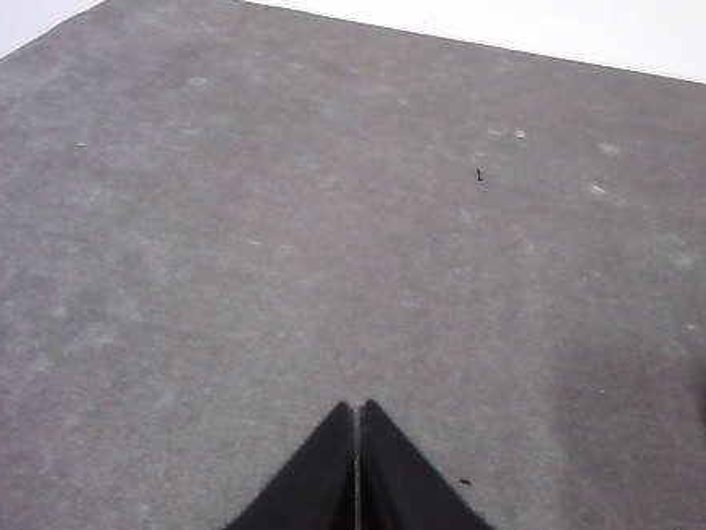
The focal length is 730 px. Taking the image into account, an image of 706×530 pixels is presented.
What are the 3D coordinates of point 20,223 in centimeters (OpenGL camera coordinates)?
(-16.4, 2.1, -36.7)

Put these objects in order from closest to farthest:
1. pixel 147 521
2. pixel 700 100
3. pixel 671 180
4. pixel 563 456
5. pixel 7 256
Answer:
pixel 147 521, pixel 563 456, pixel 7 256, pixel 671 180, pixel 700 100

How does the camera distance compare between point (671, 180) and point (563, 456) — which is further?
point (671, 180)

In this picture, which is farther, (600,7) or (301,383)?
(600,7)

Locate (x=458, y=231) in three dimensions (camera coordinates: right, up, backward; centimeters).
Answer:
(6.0, 1.9, -41.4)

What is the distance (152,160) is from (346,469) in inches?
14.38

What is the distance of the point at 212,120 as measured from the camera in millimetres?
493

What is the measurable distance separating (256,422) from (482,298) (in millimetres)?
139

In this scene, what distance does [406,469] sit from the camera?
0.101 m

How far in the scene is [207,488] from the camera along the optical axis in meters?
0.254

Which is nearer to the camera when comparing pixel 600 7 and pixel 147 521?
pixel 147 521

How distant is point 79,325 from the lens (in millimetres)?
313

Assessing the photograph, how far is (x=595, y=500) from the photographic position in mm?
272

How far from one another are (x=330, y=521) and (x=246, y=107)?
458mm

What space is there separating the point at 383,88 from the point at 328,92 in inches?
2.03

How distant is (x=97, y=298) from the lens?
32.8 cm

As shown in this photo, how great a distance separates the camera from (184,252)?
364 millimetres

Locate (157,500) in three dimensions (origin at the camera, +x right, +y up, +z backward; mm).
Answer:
(-65, -78, -248)

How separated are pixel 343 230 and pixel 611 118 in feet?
0.999

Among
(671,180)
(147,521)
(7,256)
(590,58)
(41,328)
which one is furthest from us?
(590,58)

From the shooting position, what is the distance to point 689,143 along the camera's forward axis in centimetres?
57.1

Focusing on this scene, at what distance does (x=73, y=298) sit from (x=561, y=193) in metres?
0.302

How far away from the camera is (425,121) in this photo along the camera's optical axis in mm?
538
